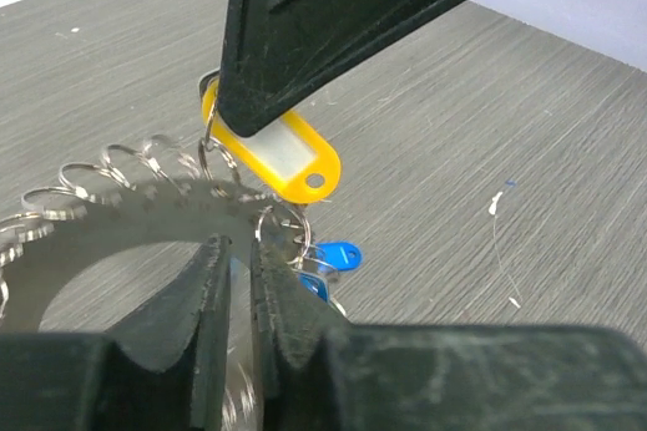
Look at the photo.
<question>From the camera's perspective, if the gripper moves sideways to knock the blue tag at <338, 252> aside, is the gripper side farthest from the blue tag at <338, 252> its left or right?</question>
<answer>left</answer>
<question>If rows were numbered upward starting from the bottom edge, which of the yellow tag at <286, 152> or the blue tag at <338, 252> would be in a higher-numbered row?</question>
<answer>the yellow tag</answer>
